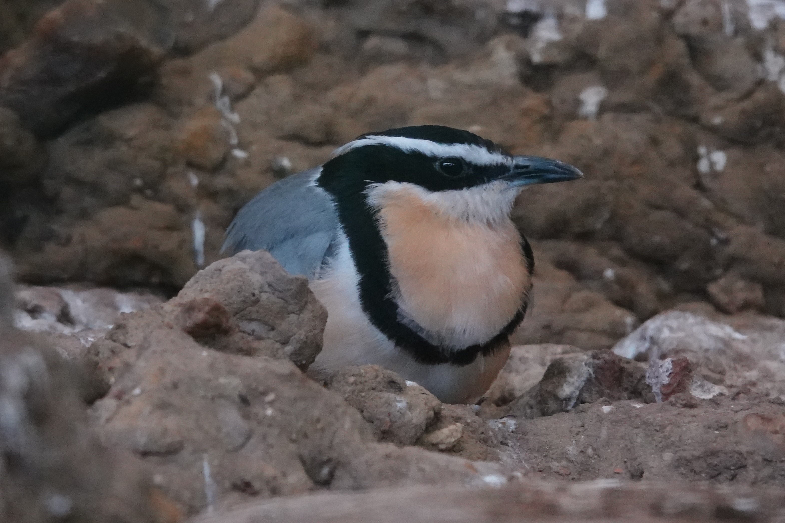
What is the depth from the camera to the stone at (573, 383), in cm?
205.0
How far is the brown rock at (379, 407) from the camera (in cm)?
200.0
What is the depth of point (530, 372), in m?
2.072
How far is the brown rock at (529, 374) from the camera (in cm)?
208.0
